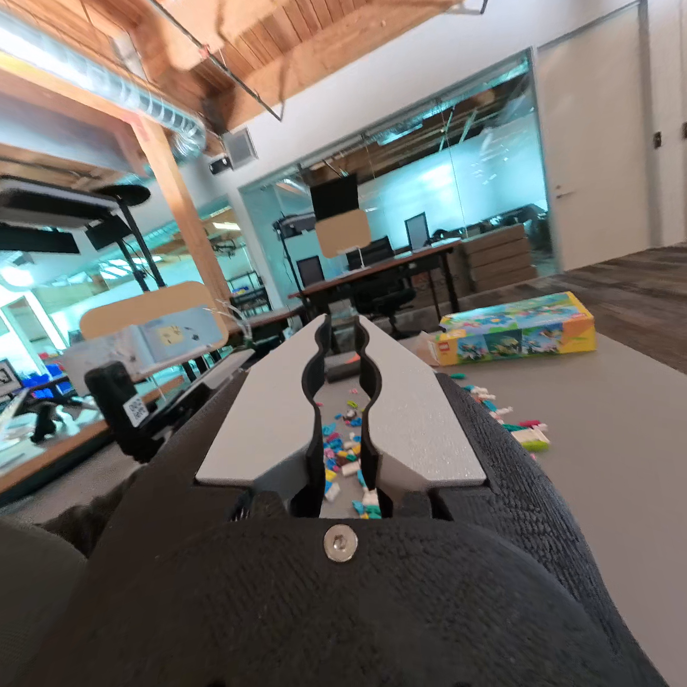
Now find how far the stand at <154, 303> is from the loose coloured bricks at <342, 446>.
approximately 74.3 cm
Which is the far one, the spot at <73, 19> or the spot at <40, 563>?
the spot at <73, 19>
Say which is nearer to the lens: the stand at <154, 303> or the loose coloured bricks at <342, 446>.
the loose coloured bricks
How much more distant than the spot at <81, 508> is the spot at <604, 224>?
approximately 305.6 cm
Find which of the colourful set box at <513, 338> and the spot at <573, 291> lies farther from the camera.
the spot at <573, 291>
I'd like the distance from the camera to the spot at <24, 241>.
approximately 83.0 cm
